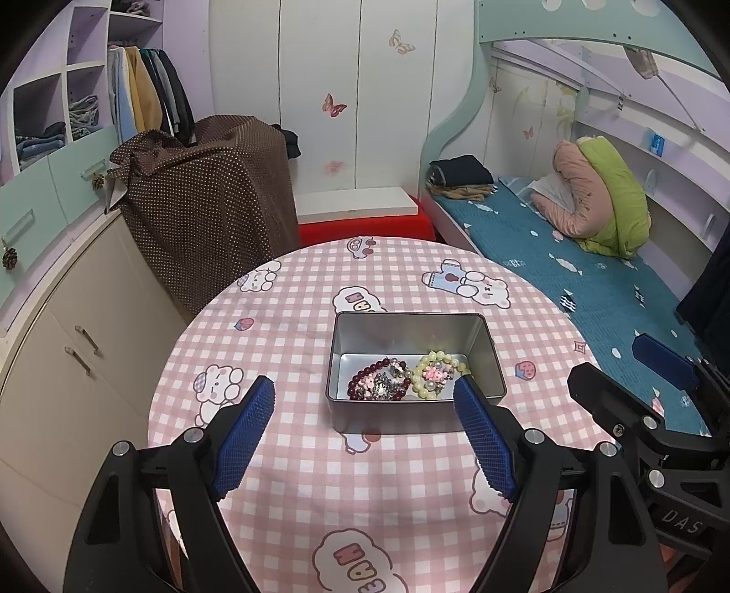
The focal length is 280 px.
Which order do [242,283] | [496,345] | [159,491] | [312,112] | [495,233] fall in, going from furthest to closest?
[312,112]
[495,233]
[242,283]
[496,345]
[159,491]

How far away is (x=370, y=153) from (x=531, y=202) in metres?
0.966

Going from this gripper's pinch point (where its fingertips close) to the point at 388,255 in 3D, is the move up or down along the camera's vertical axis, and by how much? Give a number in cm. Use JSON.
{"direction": "up", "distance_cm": 11.7}

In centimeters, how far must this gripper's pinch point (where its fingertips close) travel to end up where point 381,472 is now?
14.2

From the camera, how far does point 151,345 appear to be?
77.1 cm

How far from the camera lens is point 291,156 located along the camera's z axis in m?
1.199

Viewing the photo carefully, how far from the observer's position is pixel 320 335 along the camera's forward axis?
1.095ft

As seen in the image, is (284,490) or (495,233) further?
(495,233)

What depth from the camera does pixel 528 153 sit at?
4.755 feet

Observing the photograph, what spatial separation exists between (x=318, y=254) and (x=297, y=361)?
0.213 metres

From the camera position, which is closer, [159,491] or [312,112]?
[159,491]

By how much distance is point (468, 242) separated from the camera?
1106 millimetres

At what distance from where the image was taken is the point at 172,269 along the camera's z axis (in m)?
0.845

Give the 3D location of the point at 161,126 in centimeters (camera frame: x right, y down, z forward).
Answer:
(-84.6, -74.0, 74.6)

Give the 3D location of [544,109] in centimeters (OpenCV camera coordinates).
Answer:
(115.1, -127.8, 122.1)

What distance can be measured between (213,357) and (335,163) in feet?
4.585

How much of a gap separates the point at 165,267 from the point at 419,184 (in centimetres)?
140.6

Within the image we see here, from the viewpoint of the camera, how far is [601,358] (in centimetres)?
61.3

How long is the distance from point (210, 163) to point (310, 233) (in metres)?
0.693

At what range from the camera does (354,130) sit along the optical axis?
51.19 inches

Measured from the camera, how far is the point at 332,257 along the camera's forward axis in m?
0.452

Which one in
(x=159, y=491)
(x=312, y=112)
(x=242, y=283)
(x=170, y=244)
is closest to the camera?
(x=159, y=491)

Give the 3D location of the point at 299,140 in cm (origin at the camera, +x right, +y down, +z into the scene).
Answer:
(-35.7, -87.6, 128.4)

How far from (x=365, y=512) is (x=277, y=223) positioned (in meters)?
0.965

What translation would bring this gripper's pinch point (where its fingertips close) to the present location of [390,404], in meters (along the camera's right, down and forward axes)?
(0.018, 0.038, 0.070)

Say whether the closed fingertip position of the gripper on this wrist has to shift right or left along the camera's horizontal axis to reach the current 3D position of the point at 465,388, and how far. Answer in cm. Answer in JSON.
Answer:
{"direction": "right", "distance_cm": 3.8}

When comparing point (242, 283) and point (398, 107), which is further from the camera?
point (398, 107)
